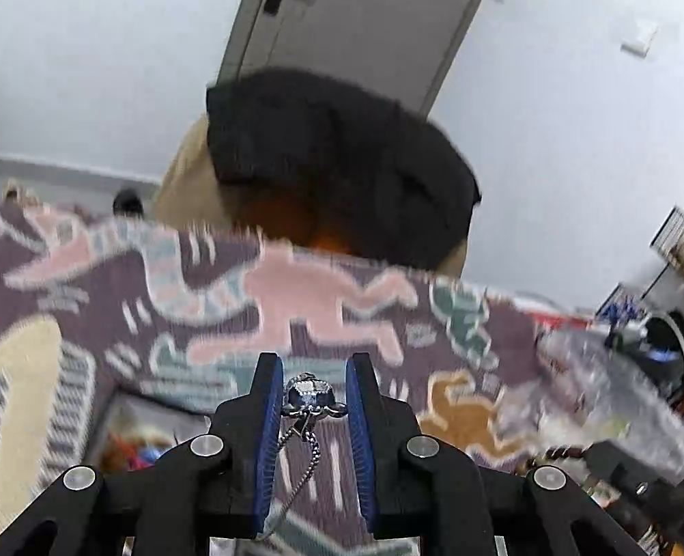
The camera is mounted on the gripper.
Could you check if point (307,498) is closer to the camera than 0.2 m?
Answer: Nope
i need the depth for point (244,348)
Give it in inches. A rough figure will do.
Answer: 15 in, roughly.
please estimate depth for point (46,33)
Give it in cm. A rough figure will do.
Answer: 107 cm or so.
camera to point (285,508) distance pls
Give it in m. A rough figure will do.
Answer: 0.28 m or so.
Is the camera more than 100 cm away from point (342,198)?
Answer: Nope
